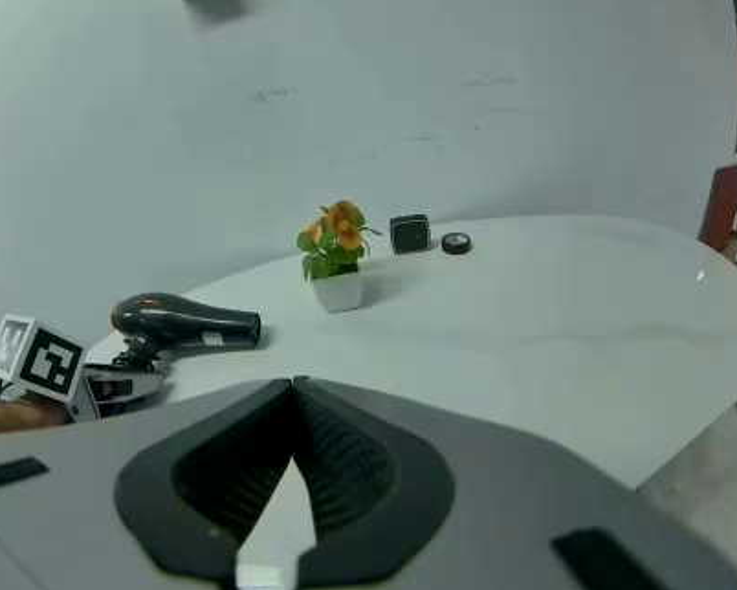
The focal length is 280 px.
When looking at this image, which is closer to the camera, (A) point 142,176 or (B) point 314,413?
(B) point 314,413

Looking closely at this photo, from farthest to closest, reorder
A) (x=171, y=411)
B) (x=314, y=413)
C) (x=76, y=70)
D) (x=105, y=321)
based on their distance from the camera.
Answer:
(x=105, y=321) > (x=76, y=70) > (x=314, y=413) > (x=171, y=411)

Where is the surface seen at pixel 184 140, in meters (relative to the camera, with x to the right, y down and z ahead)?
(-0.322, -0.277, 0.372)

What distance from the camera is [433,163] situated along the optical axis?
504mm

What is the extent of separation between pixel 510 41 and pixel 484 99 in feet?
0.434

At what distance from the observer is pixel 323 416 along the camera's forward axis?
0.297ft

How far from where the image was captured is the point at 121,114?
0.306 meters

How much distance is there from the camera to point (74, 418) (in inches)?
7.00

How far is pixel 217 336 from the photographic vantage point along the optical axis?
0.337 metres

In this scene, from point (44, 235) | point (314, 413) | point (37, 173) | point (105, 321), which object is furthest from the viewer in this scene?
point (105, 321)

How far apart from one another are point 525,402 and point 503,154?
0.470 meters

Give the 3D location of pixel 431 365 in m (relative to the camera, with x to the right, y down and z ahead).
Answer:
(0.071, 0.078, 0.318)

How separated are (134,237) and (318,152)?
1.450 feet

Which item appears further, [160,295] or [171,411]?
[160,295]

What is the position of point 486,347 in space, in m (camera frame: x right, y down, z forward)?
(0.136, 0.061, 0.328)

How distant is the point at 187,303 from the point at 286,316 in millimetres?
147

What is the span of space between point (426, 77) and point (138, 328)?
0.626 m

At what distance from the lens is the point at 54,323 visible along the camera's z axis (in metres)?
0.533

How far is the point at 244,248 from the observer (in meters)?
0.524

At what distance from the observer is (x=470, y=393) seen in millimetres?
285

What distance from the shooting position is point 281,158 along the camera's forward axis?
0.438 metres

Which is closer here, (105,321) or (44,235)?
(44,235)

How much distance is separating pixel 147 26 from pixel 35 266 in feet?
2.355
